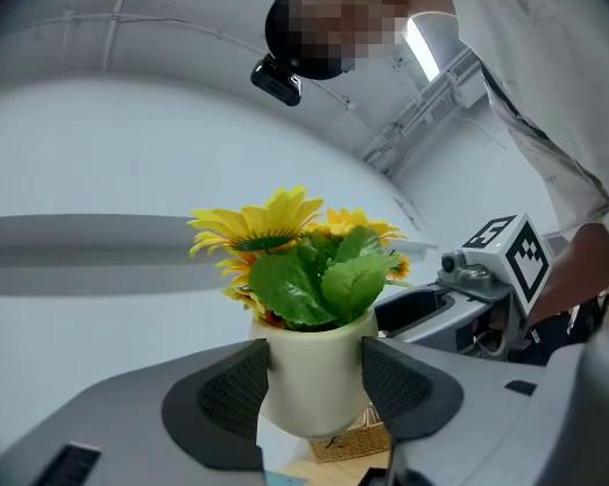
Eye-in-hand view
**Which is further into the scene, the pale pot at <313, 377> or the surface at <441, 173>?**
surface at <441, 173>

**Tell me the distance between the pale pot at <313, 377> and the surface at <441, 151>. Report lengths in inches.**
134.3

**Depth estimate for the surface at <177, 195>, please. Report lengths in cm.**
44.1

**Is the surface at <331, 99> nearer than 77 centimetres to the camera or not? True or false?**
false

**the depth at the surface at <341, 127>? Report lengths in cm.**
193.1

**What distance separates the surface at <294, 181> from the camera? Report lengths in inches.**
33.2

